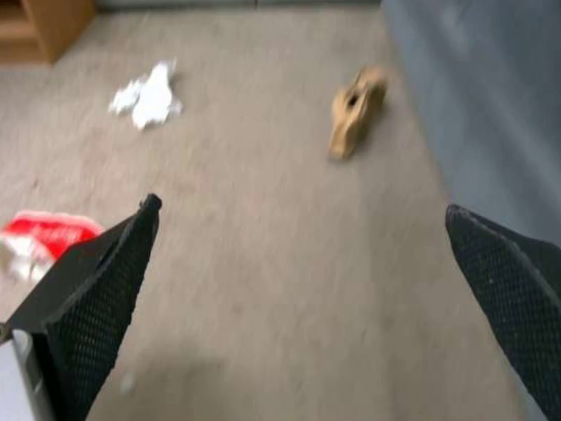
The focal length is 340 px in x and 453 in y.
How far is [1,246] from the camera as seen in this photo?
472mm

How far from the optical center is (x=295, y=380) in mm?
384

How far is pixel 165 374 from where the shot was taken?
39.7 cm

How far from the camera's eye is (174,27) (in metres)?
1.029

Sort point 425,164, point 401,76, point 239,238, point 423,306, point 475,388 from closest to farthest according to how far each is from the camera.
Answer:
1. point 475,388
2. point 423,306
3. point 239,238
4. point 425,164
5. point 401,76

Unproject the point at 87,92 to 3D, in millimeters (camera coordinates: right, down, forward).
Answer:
(-468, -213, 819)

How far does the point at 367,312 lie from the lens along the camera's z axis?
43.1 centimetres

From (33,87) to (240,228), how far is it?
686 millimetres

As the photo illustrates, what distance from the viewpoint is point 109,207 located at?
22.71 inches

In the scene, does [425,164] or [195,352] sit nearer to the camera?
[195,352]

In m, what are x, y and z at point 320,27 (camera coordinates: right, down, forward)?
(0.114, -0.394, 0.984)

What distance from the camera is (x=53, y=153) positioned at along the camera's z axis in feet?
2.218

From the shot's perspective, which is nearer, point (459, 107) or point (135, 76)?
point (459, 107)

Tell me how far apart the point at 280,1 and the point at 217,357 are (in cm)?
94.3

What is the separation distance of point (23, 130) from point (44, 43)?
0.256 metres

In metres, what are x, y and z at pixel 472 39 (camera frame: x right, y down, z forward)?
(0.218, -0.146, 0.388)

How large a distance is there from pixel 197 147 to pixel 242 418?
418 millimetres

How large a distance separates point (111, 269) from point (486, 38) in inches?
15.77

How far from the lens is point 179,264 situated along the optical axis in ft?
1.623

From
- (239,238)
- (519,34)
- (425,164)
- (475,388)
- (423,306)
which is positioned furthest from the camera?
(425,164)

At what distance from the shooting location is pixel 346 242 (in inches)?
19.77

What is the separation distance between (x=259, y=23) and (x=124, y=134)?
19.81 inches
